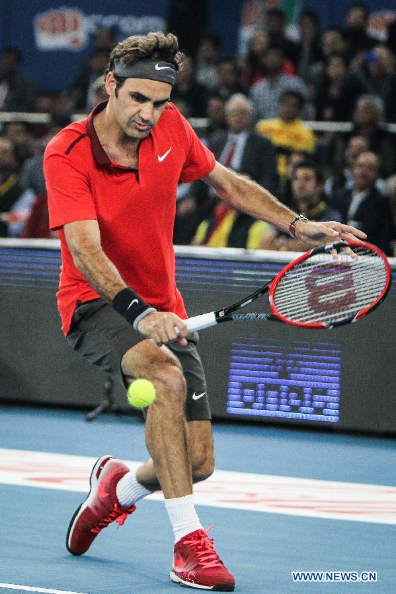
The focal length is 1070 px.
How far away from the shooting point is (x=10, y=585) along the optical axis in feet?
13.2

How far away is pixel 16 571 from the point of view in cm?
428

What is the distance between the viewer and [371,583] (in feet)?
14.0

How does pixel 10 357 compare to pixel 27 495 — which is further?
pixel 10 357

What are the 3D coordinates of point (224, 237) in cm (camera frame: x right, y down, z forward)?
(24, -54, 957)

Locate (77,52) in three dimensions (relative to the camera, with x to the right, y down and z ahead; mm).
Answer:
(-2055, -4161, 18125)

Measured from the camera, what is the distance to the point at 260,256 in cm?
825

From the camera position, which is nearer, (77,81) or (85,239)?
(85,239)

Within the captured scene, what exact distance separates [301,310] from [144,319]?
1.00 m

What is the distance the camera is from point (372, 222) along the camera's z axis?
9406 mm

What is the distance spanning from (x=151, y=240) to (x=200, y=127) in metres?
7.82

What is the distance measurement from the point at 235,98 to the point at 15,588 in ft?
25.3

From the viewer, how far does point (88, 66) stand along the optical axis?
590 inches

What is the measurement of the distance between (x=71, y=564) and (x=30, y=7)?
15215 millimetres

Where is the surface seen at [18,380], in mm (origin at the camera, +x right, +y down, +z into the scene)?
(-1496, 696, 8875)

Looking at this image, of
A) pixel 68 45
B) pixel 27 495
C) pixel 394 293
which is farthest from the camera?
pixel 68 45

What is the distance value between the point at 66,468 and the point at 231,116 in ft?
16.5

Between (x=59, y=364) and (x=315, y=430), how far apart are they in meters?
2.15

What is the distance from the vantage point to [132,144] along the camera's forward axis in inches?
179

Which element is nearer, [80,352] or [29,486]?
[80,352]

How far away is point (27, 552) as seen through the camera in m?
4.63

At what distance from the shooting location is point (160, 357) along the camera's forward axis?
166 inches

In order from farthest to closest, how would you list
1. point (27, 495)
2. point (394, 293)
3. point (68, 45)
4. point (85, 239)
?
point (68, 45) > point (394, 293) > point (27, 495) > point (85, 239)
